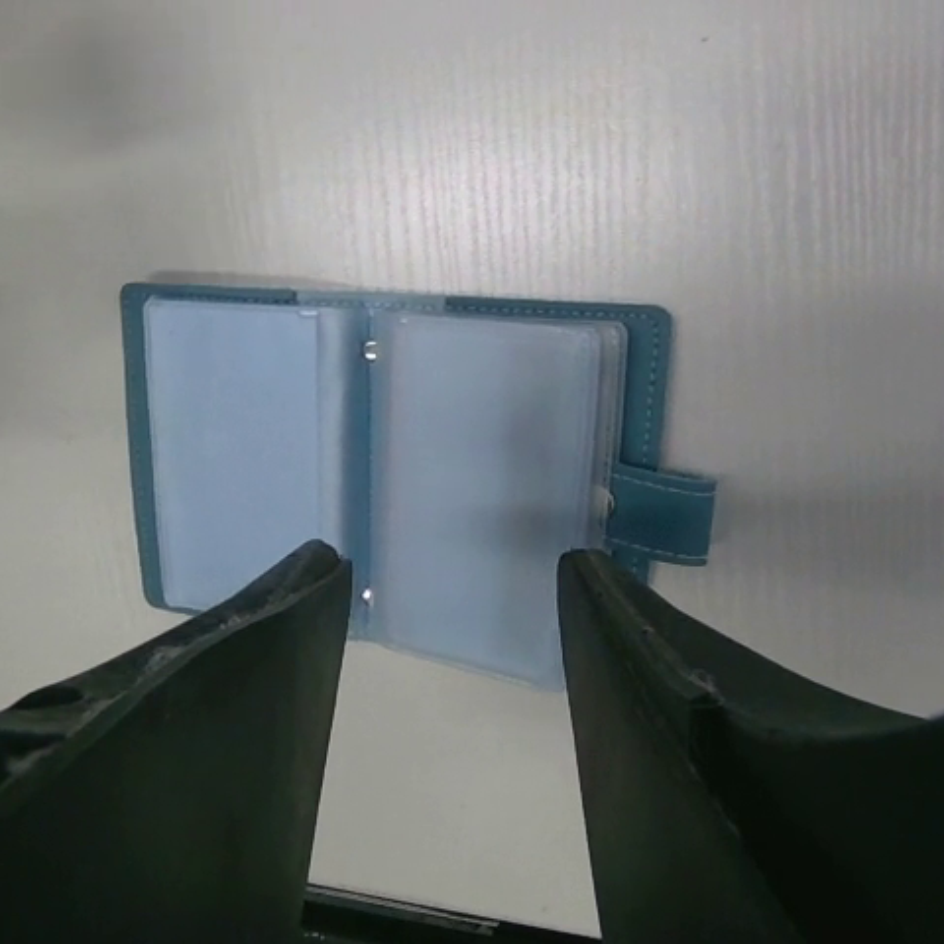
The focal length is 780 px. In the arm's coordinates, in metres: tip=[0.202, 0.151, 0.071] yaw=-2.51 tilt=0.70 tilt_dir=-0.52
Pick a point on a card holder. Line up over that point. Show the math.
Card holder: pixel (453, 441)
Going straight down, the gripper lands at: (518, 495)
Gap right in the picture ≈ -0.018 m
Gap up in the picture ≈ 0.012 m
Picture right, in the arm's axes = (cos(yaw), sin(yaw)) = (cos(-2.51), sin(-2.51)) = (-0.807, -0.590)
Picture up, in the arm's axes = (-sin(yaw), cos(yaw)) = (0.590, -0.807)
Move = gap right × picture right + gap up × picture up = -0.018 × (-0.807, -0.590) + 0.012 × (0.590, -0.807) = (0.022, 0.001) m
New position = tip + move = (0.202, 0.151) + (0.022, 0.001) = (0.224, 0.152) m
Length of the move = √(0.022² + 0.001²) = 0.022 m
Lined up before the move (within 0.02 m)? 0.022 ≥ 0.02, so no
